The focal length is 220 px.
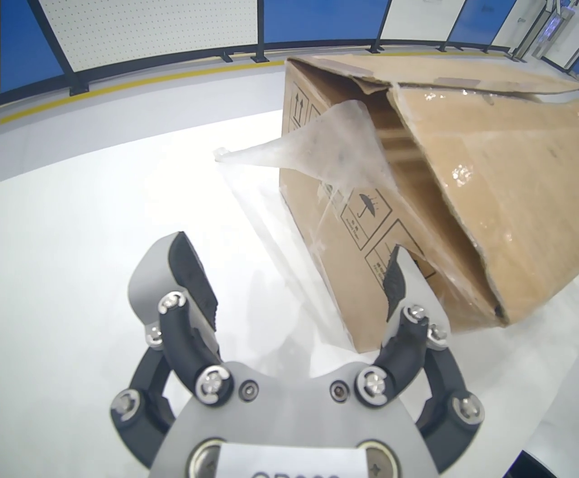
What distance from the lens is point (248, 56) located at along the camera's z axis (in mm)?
1877

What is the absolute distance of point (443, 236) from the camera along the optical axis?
0.106m

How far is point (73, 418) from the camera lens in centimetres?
16.4

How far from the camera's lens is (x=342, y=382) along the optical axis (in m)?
0.060

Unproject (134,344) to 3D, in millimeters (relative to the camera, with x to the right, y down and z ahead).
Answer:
(-156, 102, 200)

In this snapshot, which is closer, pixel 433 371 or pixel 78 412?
pixel 433 371

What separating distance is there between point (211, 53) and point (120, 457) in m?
2.370

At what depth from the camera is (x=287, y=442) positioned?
0.052m

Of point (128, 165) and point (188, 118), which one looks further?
point (188, 118)

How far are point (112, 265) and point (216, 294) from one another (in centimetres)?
12.6

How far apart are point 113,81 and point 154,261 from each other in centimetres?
227.7

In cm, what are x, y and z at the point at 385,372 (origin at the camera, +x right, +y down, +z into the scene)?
(2.8, 4.1, 6.6)

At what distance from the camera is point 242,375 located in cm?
6.4

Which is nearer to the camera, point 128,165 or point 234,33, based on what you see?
point 128,165

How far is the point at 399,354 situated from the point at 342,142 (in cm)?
13.2

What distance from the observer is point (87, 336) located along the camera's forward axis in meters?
0.198

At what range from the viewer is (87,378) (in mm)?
181

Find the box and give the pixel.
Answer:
(474,189)
